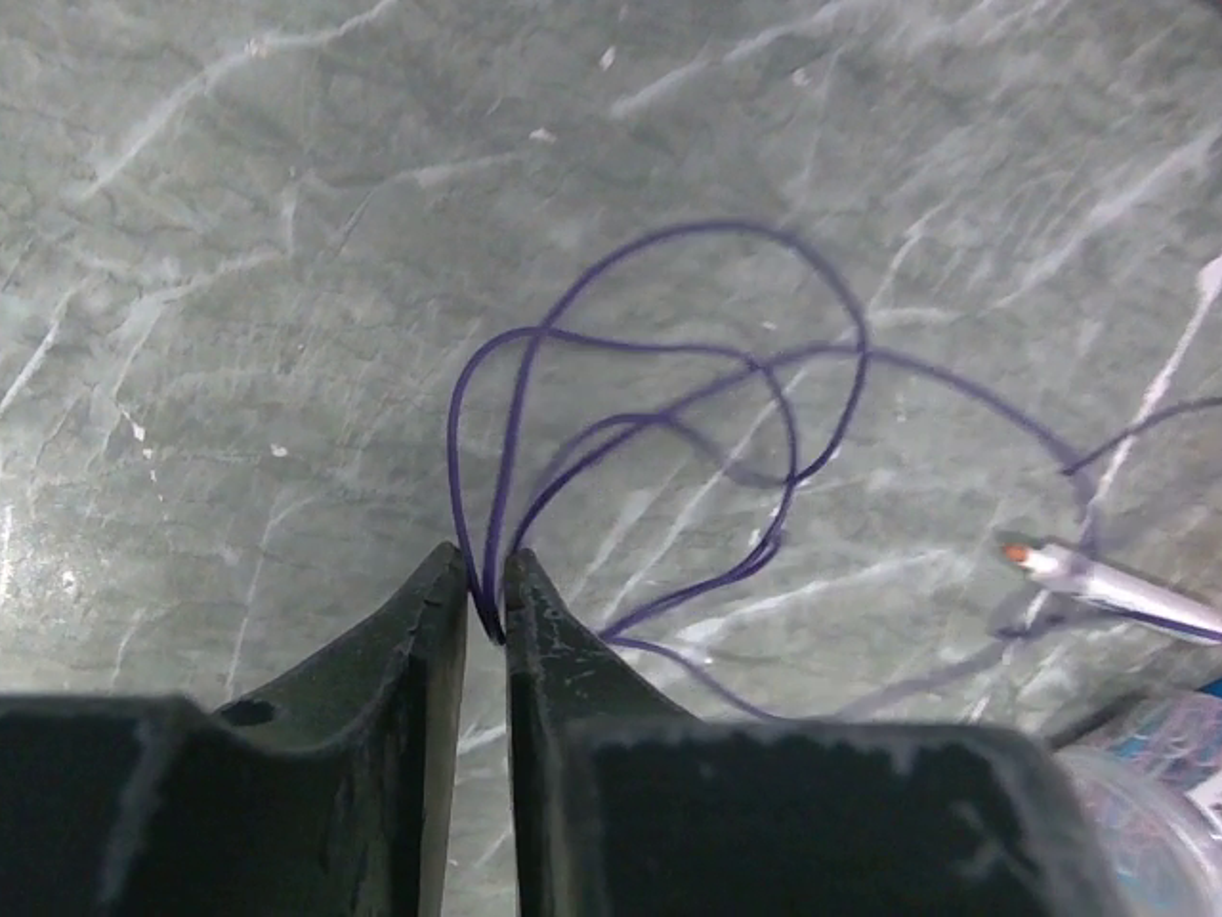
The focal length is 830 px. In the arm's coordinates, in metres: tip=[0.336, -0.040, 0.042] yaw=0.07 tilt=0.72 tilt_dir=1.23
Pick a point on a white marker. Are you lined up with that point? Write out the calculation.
White marker: at (1064, 572)
Where the gripper would land, going straight down: (437, 503)
Gap right in the image ≈ 0.186 m
Gap up in the image ≈ -0.034 m
Image right, in the arm's axes = (cos(yaw), sin(yaw)) = (cos(0.07), sin(0.07)) = (0.998, 0.070)
Image up, in the arm's axes = (-sin(yaw), cos(yaw)) = (-0.070, 0.998)
Move = gap right · image right + gap up · image up = 0.186 · (0.998, 0.070) + (-0.034) · (-0.070, 0.998) = (0.188, -0.021) m
New position = tip + move = (0.336, -0.040) + (0.188, -0.021) = (0.524, -0.061) m
Distance to move = √(0.188² + (-0.021)²) = 0.189 m
Lined up (within 0.02 m)? 0.189 ≥ 0.02, so no
